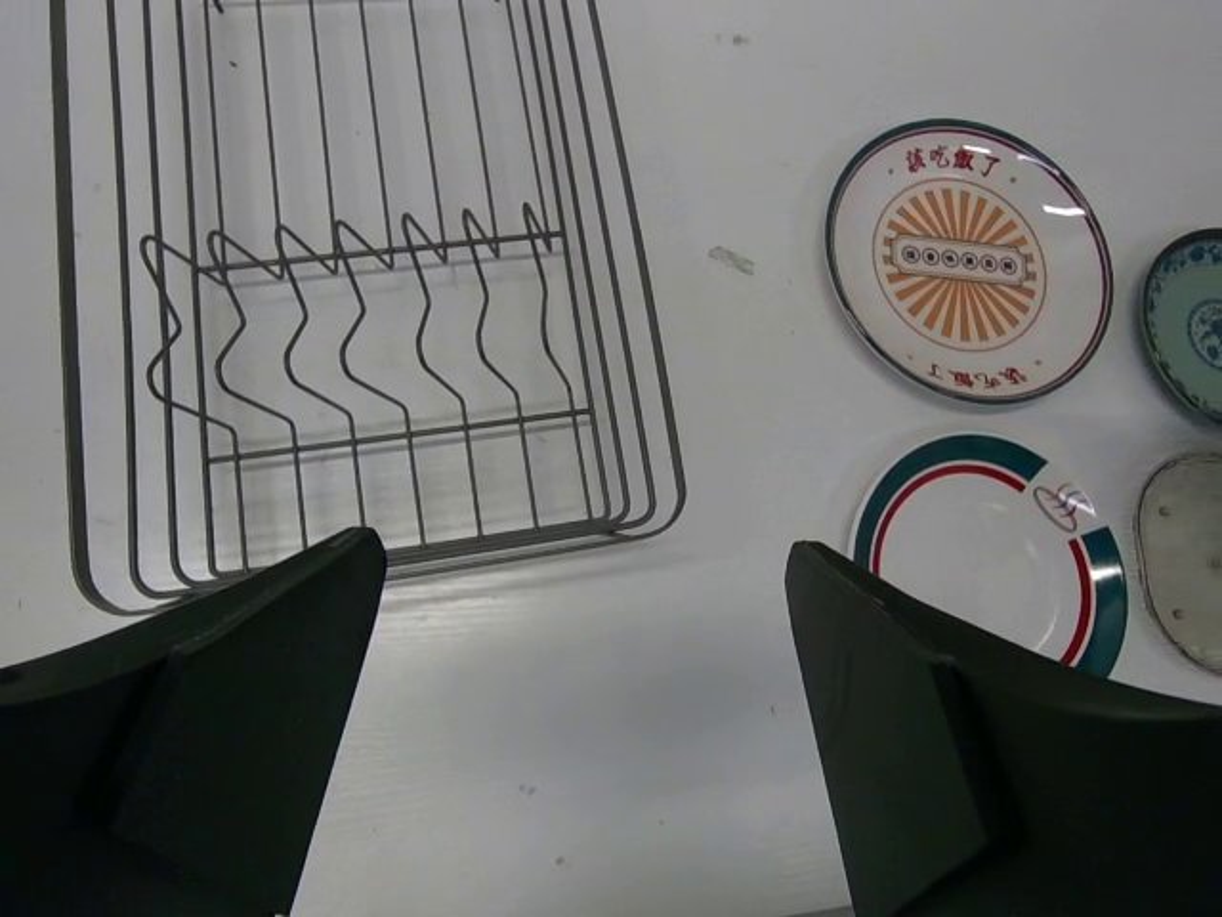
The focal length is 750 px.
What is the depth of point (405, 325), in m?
0.440
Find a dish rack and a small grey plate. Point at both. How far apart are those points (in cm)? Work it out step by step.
Dish rack: at (358, 295), depth ≈ 43.9 cm
Small grey plate: at (1180, 497), depth ≈ 48.5 cm
Gap across the image ≈ 53.5 cm
Depth gap = 48.5 - 43.9 = 4.6 cm
Distance = √(gap across the image² + depth gap²) = √(53.5² + 4.6²) = 53.7 cm
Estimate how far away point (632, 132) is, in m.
0.488
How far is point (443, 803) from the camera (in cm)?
38.9
